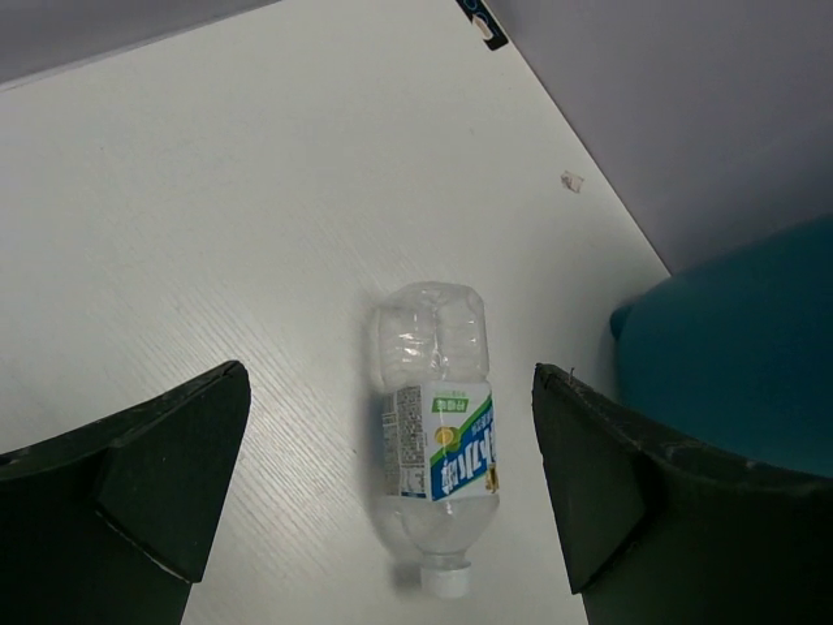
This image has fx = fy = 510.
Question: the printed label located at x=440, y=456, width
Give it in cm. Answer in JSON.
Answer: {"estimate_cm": 7}

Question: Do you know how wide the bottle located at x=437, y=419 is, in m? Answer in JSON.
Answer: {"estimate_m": 0.07}

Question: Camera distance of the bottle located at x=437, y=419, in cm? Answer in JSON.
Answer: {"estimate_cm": 31}

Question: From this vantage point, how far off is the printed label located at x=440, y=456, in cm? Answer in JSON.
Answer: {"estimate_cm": 30}

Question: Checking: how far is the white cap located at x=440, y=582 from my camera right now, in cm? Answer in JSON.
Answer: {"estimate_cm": 30}

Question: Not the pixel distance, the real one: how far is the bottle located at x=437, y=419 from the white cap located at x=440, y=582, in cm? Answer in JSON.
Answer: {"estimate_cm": 10}

